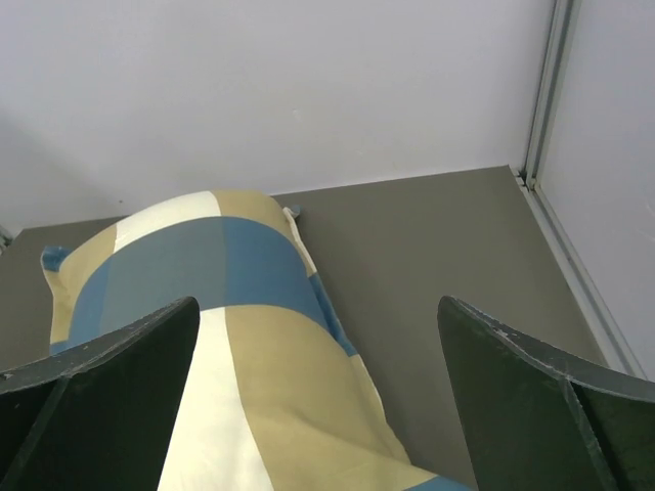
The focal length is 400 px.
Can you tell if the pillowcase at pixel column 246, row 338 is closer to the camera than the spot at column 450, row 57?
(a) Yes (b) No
a
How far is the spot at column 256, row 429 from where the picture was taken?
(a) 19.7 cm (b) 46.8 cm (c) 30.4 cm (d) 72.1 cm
c
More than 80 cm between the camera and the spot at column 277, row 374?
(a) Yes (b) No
b
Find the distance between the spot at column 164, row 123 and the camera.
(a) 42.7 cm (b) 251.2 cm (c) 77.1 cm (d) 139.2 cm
c
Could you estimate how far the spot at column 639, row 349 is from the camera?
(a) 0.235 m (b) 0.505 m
b
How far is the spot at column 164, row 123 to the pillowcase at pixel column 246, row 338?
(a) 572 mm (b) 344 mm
a
